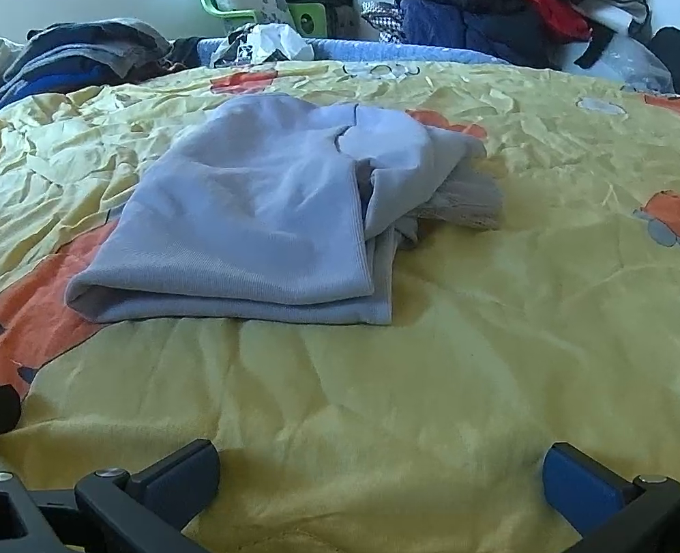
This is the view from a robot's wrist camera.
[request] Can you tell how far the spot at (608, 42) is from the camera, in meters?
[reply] About 1.387 m.
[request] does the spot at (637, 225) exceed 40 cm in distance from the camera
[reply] No.
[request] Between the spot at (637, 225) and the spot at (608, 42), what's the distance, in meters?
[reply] That's roughly 1.536 m.
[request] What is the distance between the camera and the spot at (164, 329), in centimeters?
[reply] 20.3 cm or so.
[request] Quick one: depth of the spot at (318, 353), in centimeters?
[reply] Somewhere near 18.4 cm.
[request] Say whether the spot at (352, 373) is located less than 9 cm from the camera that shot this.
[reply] No.
